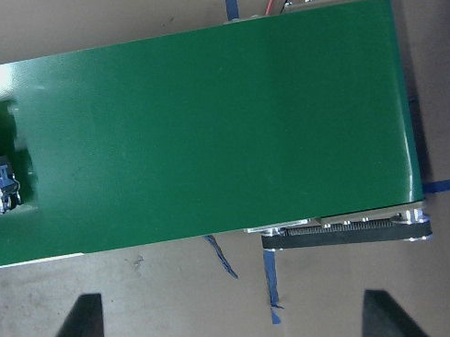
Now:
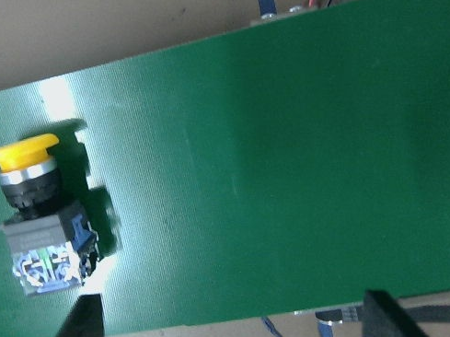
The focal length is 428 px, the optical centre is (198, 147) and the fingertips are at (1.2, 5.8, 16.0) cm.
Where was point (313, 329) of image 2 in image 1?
[260, 265]
